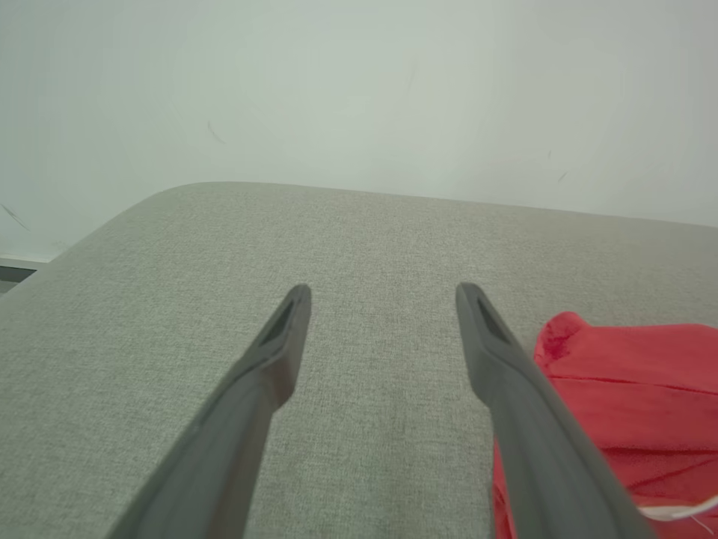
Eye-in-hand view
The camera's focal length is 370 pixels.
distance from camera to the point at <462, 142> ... 57.3 cm
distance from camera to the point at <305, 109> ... 57.0 cm
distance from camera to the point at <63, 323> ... 24.9 cm
